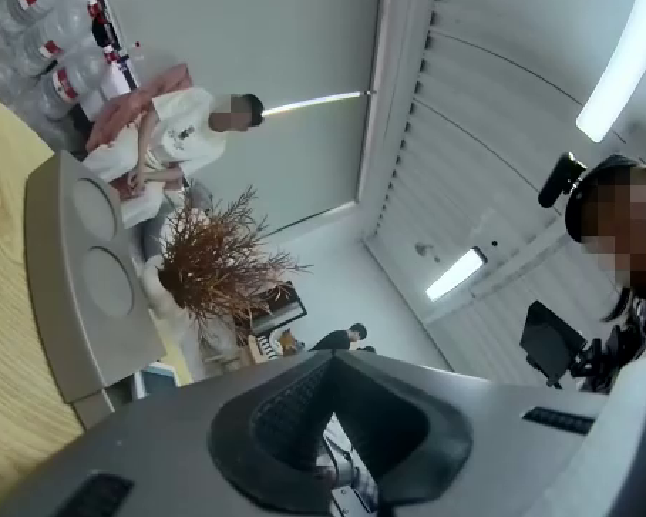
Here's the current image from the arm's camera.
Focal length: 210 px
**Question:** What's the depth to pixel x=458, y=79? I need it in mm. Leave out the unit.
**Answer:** 1331

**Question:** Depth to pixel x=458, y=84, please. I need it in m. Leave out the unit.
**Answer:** 1.365

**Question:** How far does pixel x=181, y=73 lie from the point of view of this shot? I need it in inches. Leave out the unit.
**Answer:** 40.1

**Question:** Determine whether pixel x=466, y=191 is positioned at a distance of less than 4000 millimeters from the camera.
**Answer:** Yes

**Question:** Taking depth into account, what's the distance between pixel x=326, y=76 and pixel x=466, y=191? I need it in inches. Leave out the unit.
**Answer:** 70.6

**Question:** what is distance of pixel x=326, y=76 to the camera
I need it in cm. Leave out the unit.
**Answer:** 164.7

